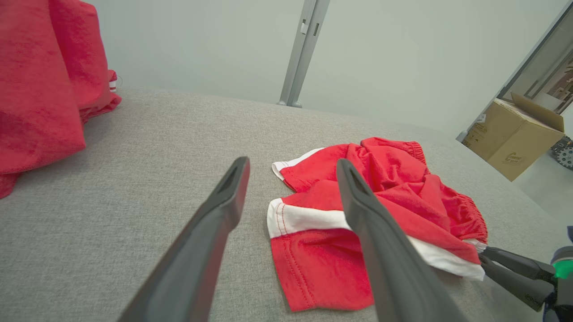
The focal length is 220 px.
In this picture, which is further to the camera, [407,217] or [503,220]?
[503,220]

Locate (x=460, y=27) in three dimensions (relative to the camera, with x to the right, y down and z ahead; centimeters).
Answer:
(57.4, -42.0, 68.2)

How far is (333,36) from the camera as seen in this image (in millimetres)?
630

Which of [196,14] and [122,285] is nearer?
[122,285]

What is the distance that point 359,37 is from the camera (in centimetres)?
65.3

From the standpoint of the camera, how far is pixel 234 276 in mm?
164

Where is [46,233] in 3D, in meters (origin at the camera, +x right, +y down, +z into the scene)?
(-0.173, 0.057, 0.147)

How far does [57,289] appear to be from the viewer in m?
0.13

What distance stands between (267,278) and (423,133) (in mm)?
486

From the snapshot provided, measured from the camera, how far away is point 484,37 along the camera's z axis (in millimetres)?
717

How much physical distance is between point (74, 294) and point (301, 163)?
218 millimetres

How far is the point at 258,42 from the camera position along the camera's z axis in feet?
1.87

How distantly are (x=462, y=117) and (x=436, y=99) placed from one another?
209mm

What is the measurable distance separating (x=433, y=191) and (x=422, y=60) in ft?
2.32

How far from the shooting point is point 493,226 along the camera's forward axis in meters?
0.29

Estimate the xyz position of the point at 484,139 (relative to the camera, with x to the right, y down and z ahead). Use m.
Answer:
(0.900, -0.073, 0.950)

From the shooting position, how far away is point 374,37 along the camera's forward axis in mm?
660

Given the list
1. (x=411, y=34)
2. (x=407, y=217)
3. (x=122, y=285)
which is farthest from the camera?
(x=411, y=34)

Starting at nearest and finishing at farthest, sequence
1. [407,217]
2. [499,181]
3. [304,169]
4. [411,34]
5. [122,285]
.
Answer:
[122,285] < [407,217] < [304,169] < [499,181] < [411,34]

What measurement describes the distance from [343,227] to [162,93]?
0.32 m

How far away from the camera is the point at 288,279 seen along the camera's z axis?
167 mm

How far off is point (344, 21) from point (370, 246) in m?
0.69

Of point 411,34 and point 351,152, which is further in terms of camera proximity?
point 411,34
